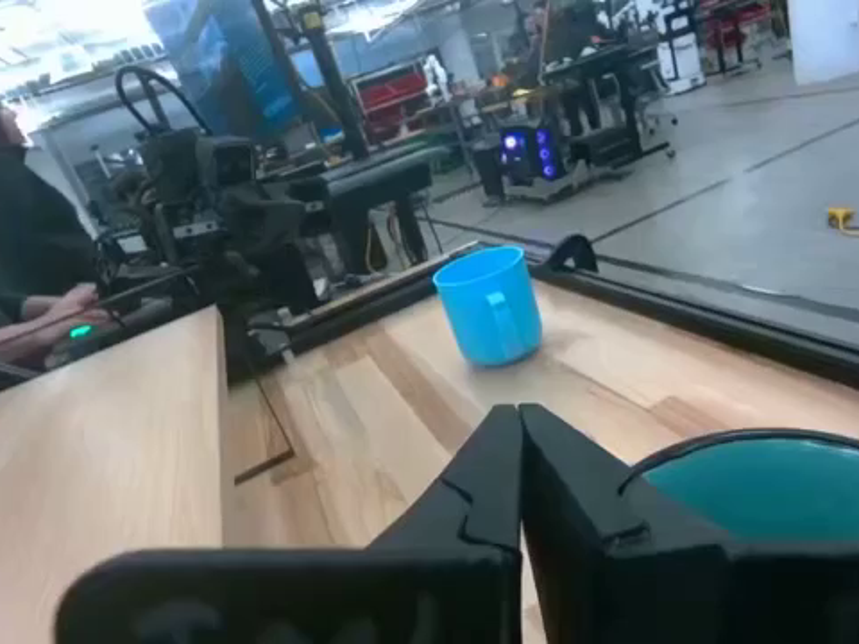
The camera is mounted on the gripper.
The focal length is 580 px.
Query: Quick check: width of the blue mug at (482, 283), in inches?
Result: 3.1
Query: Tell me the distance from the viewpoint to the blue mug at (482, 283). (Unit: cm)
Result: 48.8
